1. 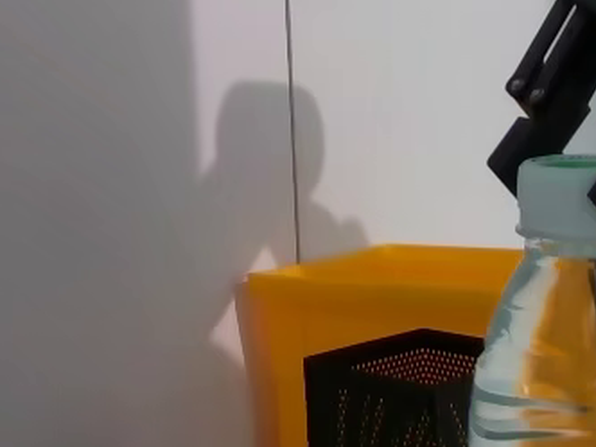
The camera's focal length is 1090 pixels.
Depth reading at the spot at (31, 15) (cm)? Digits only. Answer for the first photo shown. 49.9
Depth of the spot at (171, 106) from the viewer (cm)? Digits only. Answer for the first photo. 56.5
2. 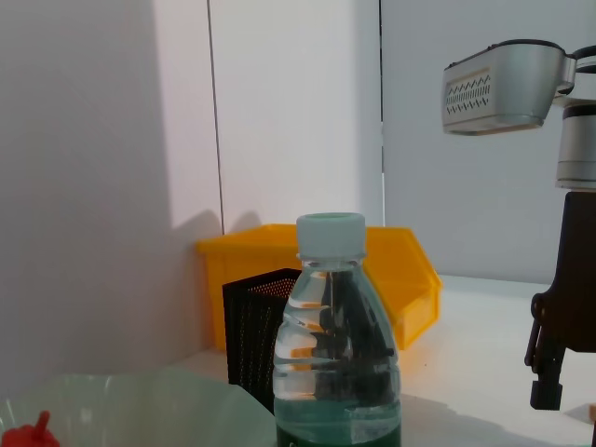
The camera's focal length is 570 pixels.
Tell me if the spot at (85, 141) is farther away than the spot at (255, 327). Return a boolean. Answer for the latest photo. true
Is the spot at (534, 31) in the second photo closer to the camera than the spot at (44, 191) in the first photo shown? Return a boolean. false
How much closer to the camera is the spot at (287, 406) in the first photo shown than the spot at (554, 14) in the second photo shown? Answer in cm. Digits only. 19.5
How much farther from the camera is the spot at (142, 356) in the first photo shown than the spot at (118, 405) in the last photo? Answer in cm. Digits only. 16.4
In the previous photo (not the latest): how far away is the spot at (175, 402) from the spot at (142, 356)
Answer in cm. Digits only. 3.5
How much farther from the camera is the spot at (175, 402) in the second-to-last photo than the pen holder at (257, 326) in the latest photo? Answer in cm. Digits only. 16.4
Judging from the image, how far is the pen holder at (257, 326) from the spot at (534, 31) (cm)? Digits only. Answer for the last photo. 66.1
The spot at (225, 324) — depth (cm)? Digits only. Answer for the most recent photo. 43.2
